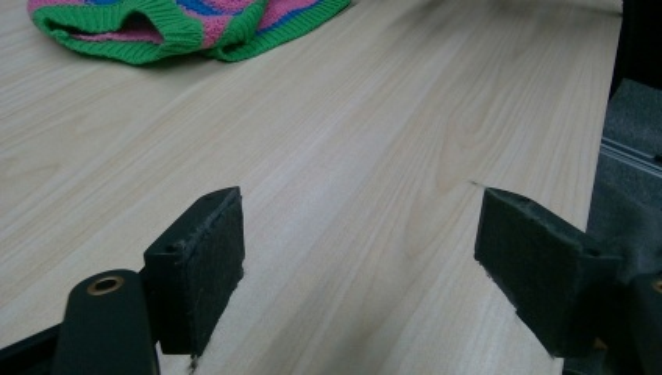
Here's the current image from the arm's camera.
Measured from the camera, the point at column 461, row 153 is 19.1 centimeters away.
distance from the point at column 419, row 336 to the hat at pixel column 188, row 24 is roughly 21.5 centimeters
The hat at pixel column 188, row 24 appears at a camera distance of 20.8 centimeters.
In this image, the depth of the point at column 609, row 41 is roughly 27.8 centimeters.
